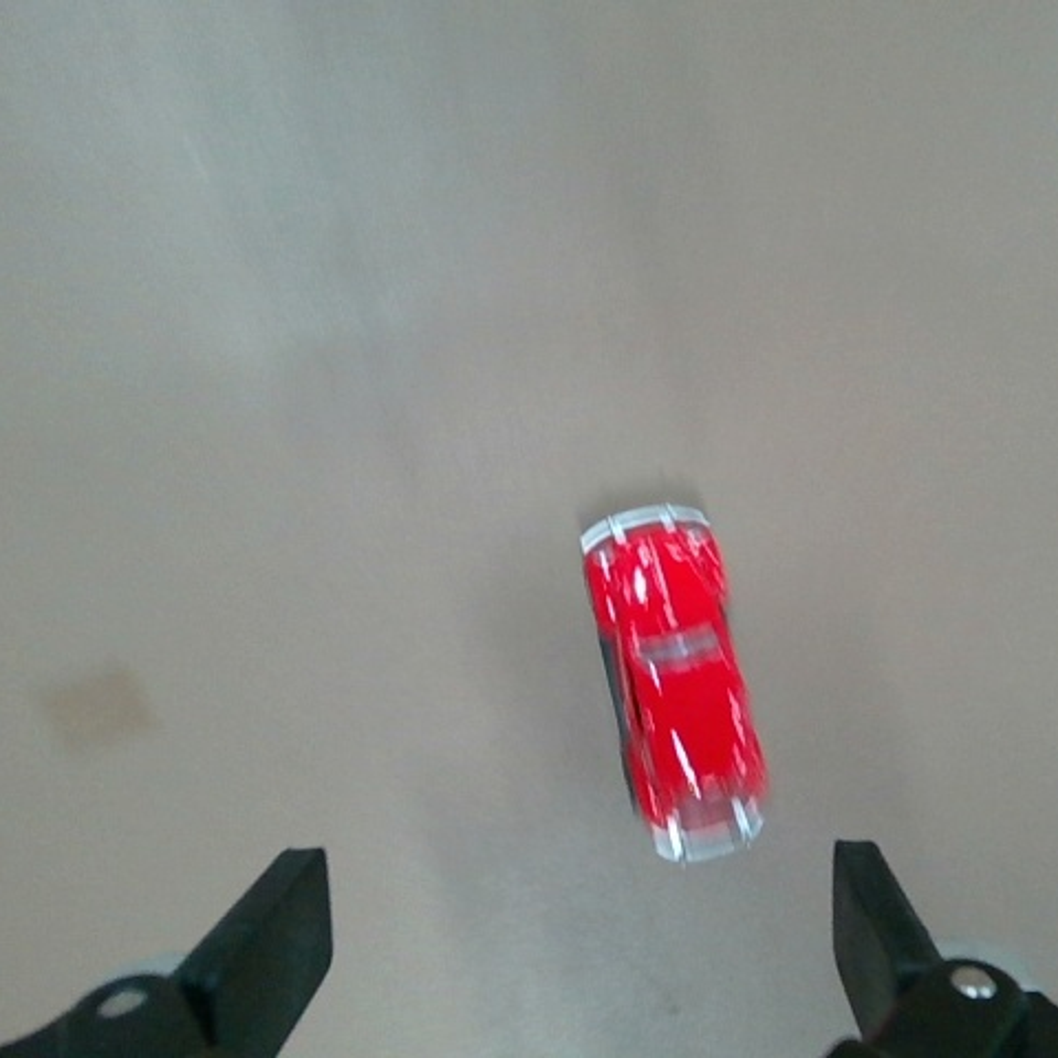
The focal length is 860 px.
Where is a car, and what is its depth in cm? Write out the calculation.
Pixel: (655, 574)
Edges: (639, 507), (713, 859)
Apparent span = √((713 − 639)² + (859 − 507)²) = 360 px
Physical span ≈ 12.5 cm
Depth = focal length × physical span ÷ apparent span = 860 × 12.5 ÷ 360 = 29.9 cm
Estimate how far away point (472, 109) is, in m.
0.274
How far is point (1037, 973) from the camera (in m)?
0.322
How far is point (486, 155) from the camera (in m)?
0.276
